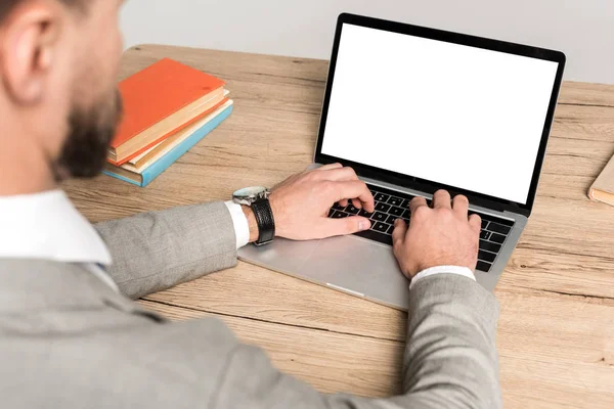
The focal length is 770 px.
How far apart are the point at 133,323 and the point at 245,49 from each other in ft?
10.1

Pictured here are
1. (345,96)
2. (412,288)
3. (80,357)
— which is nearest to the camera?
(80,357)

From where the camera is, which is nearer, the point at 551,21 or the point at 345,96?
the point at 345,96

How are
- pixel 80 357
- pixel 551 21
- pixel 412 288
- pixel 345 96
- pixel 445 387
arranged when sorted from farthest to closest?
pixel 551 21
pixel 345 96
pixel 412 288
pixel 445 387
pixel 80 357

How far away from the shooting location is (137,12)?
12.4 feet

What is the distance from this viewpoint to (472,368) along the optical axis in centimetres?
98

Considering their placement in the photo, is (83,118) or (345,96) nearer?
(83,118)

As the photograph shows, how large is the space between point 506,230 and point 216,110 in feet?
2.20

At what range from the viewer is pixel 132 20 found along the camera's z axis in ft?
12.5

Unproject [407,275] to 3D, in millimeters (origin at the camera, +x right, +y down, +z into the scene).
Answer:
(157, 111, 1201)

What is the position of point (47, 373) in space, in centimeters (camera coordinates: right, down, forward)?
(-24, 15, 70)

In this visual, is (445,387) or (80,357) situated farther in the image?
(445,387)

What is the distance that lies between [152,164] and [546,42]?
95.3 inches

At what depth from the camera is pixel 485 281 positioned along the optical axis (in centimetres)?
120

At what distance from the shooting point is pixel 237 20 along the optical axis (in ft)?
12.1

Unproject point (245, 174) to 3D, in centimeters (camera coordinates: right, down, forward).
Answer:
(-12, -6, 149)

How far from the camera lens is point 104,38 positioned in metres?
0.78

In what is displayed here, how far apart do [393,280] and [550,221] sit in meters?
0.34

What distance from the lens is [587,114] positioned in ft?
5.37

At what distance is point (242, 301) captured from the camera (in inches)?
46.6

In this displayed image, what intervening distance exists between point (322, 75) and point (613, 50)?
6.77ft

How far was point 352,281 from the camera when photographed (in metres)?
1.20

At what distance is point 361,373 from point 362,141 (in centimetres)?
54
